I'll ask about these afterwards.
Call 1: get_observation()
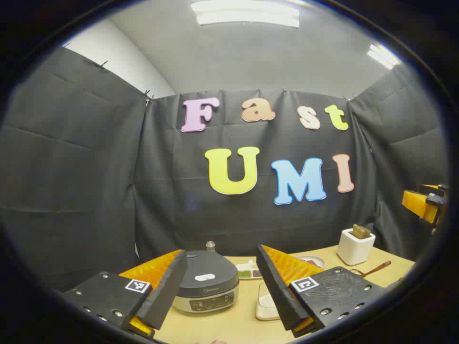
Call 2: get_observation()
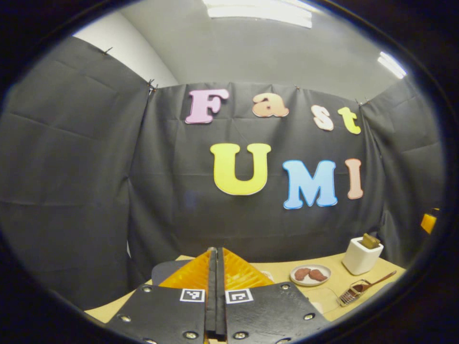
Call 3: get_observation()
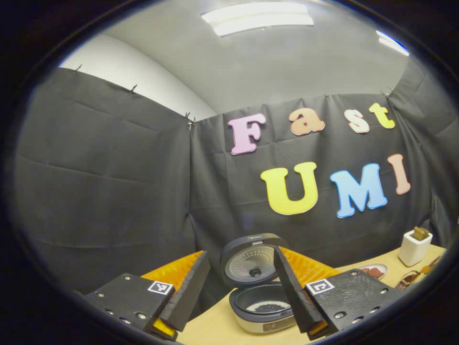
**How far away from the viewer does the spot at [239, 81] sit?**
7.6 feet.

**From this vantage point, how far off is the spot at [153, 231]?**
2.5 feet.

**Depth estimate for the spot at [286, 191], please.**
2.9 feet.

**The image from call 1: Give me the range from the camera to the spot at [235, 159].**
3.3 feet.

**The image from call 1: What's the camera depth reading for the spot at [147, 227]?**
3.0 feet.

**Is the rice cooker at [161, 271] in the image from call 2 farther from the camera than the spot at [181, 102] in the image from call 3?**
No.

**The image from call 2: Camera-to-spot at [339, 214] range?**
2.6 feet.

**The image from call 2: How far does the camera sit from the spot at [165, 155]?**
3.1 feet.

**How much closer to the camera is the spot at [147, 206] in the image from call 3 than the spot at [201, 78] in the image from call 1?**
5.3 feet.

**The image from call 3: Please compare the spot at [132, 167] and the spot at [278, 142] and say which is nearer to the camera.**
The spot at [132, 167].

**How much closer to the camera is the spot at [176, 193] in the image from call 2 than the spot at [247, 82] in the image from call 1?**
5.3 feet.

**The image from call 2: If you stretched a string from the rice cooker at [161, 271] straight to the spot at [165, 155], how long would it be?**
2.6 feet.

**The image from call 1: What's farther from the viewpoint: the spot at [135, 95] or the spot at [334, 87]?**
The spot at [334, 87].

